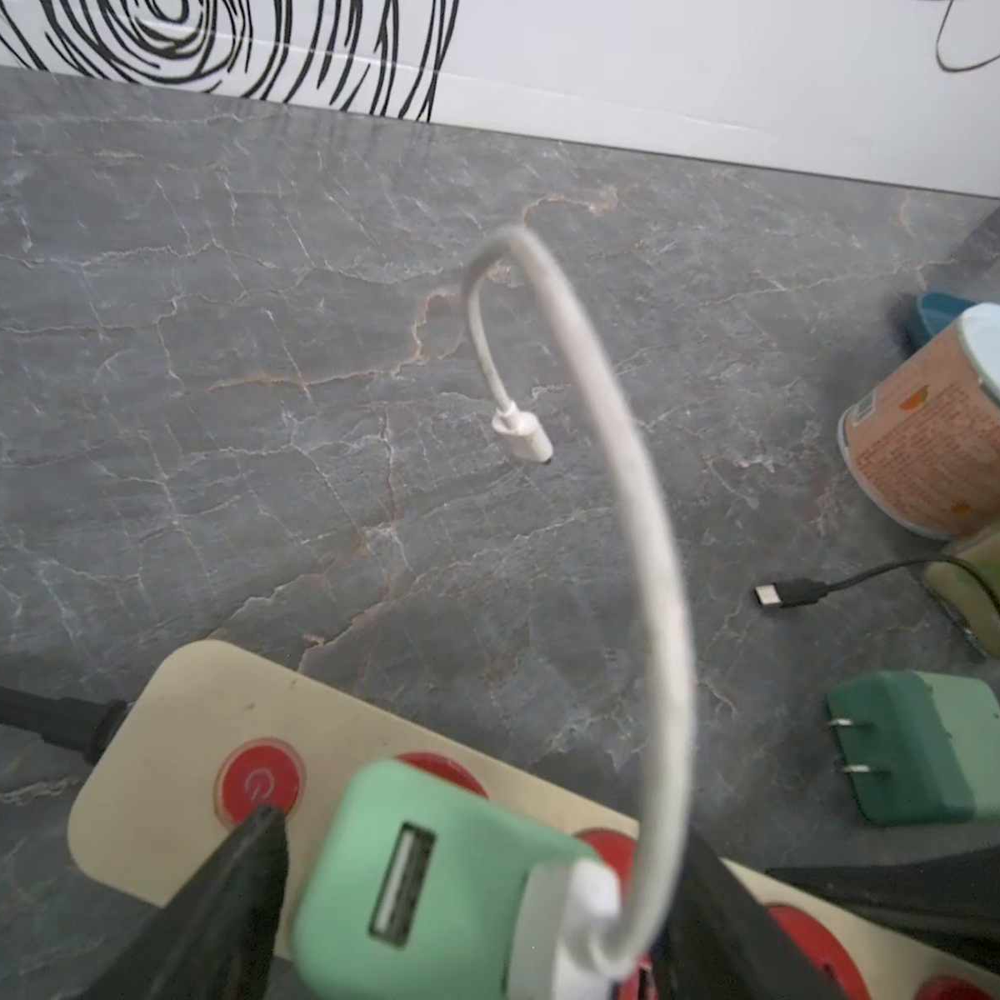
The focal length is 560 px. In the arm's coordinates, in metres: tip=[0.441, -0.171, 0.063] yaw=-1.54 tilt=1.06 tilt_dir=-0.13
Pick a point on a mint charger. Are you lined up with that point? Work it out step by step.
Mint charger: pixel (414, 831)
Where the gripper would land, going straight down: (466, 822)
Offset right in the image ≈ -0.013 m
Offset up in the image ≈ -0.004 m
Image right, in the arm's axes = (cos(yaw), sin(yaw)) = (cos(-1.54), sin(-1.54)) = (0.031, -1.000)
Image up, in the arm's axes = (-sin(yaw), cos(yaw)) = (1.000, 0.031)
Move = offset right × image right + offset up × image up = -0.013 × (0.031, -1.000) + (-0.004) × (1.000, 0.031) = (-0.004, 0.013) m
New position = tip + move = (0.441, -0.171) + (-0.004, 0.013) = (0.437, -0.158) m
Length of the move = √((-0.004)² + 0.013²) = 0.014 m
Lined up (within 0.02 m)? 0.014 < 0.02, so yes
